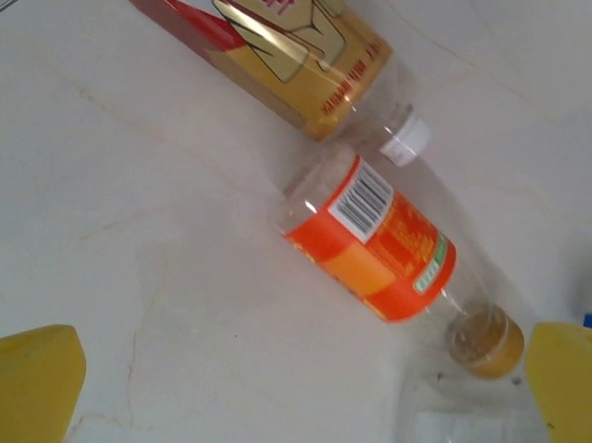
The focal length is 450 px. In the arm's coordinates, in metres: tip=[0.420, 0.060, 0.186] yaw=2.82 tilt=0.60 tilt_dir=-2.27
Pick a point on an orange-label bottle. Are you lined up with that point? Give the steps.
Orange-label bottle: at (381, 249)
Going straight down, the gripper lands at: (233, 273)
Offset right in the image ≈ 0.064 m
Offset up in the image ≈ 0.015 m
Image right, in the arm's axes = (cos(yaw), sin(yaw)) = (cos(2.82), sin(2.82)) = (-0.949, 0.316)
Image up, in the arm's axes = (-sin(yaw), cos(yaw)) = (-0.316, -0.949)
Move = offset right * image right + offset up * image up = 0.064 * (-0.949, 0.316) + 0.015 * (-0.316, -0.949) = (-0.065, 0.006) m
Target = tip + move = (0.420, 0.060) + (-0.065, 0.006) = (0.355, 0.066) m
Length of the move = sqrt((-0.065)^2 + 0.006^2) = 0.065 m
Lined up (within 0.02 m)? 0.065 >= 0.02, so no
